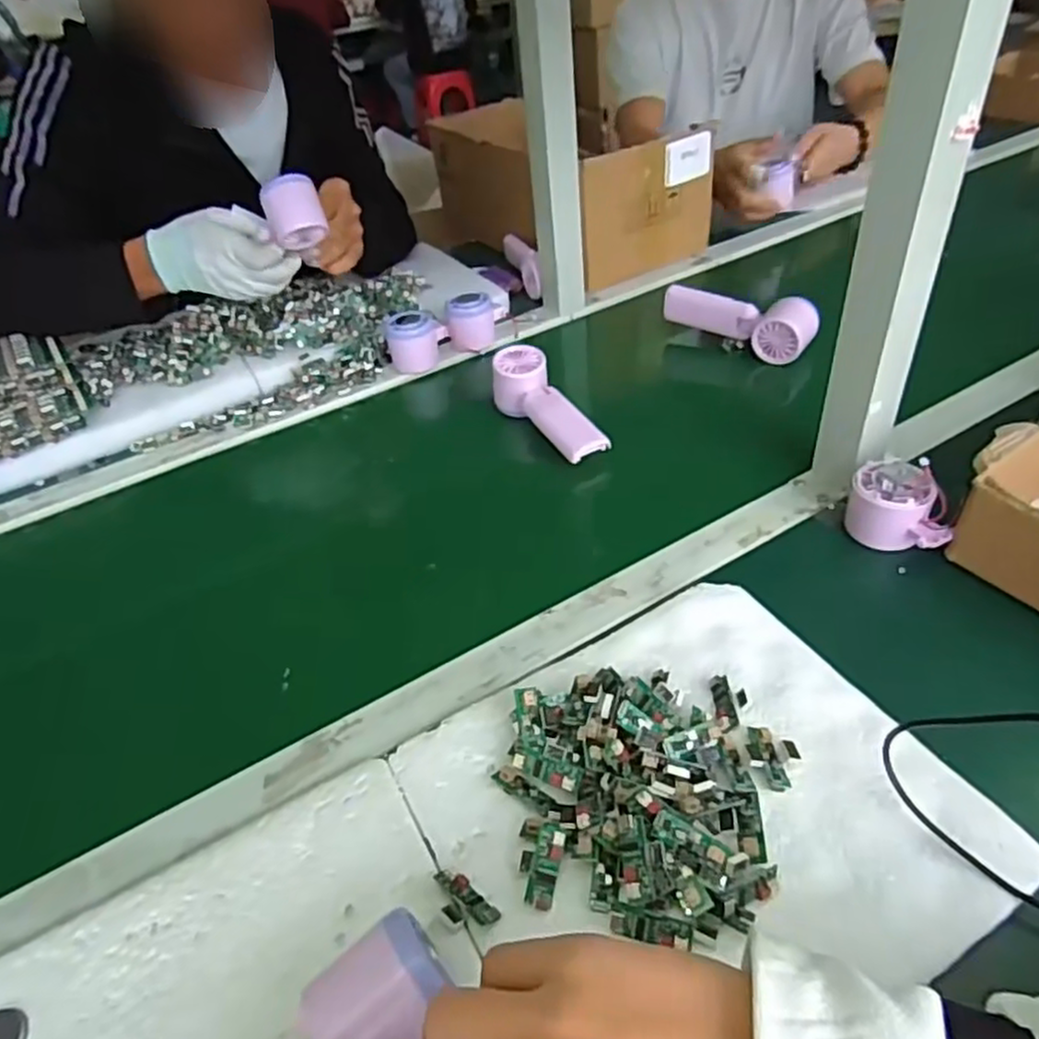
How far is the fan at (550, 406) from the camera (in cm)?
69.8
